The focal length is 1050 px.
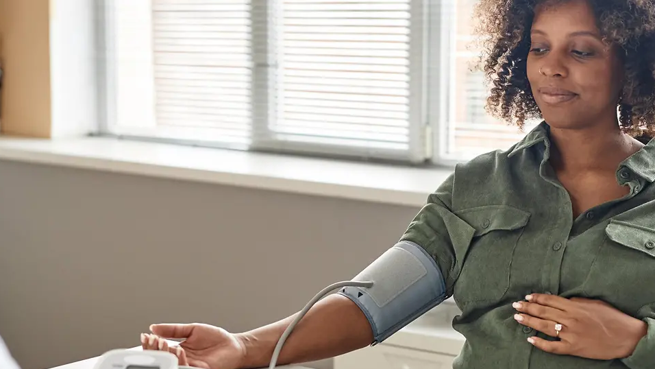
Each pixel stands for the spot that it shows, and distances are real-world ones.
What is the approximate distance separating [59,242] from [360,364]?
51.0 inches

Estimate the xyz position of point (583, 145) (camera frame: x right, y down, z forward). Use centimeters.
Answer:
(43, -6, 176)

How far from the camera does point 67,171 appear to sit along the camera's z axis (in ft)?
10.7

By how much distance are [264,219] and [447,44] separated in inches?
26.9

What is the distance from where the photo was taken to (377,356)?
2407 millimetres

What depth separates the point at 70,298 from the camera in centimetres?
330

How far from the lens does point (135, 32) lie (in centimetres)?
349

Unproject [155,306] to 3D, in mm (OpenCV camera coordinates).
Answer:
(-509, 359, 3119)

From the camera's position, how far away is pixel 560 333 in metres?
1.57

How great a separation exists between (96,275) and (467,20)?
1362 mm

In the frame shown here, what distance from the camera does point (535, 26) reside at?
1.79m

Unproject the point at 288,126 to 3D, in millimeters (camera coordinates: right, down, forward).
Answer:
(-116, -173, 3167)

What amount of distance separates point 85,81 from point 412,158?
126 cm

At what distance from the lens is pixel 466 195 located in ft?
5.95

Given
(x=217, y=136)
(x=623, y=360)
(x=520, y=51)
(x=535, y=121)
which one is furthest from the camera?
(x=217, y=136)

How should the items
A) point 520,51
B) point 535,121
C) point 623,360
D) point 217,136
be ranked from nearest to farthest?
1. point 623,360
2. point 520,51
3. point 535,121
4. point 217,136

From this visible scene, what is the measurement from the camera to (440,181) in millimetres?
2702

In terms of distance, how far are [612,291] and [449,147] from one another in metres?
1.32

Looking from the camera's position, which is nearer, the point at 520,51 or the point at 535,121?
the point at 520,51

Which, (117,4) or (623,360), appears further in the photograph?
(117,4)

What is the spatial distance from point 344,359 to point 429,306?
2.30 feet

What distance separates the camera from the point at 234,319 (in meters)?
2.96

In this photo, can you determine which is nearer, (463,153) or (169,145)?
(463,153)
